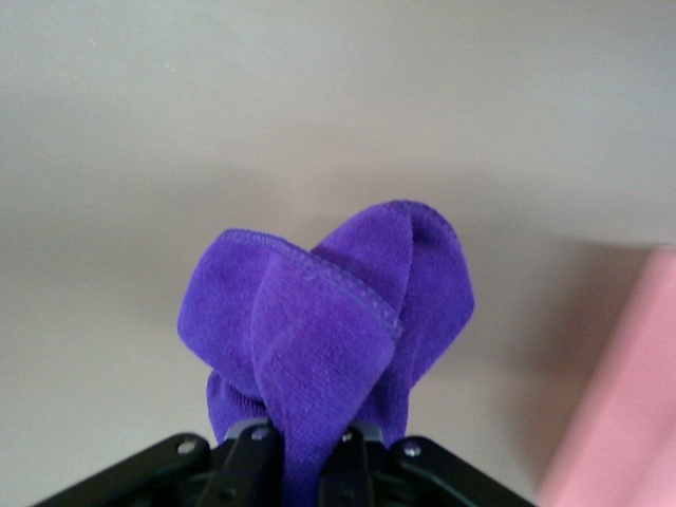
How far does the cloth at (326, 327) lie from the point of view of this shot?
Approximately 4.7 inches
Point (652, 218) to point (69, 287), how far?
Approximately 19.0 inches
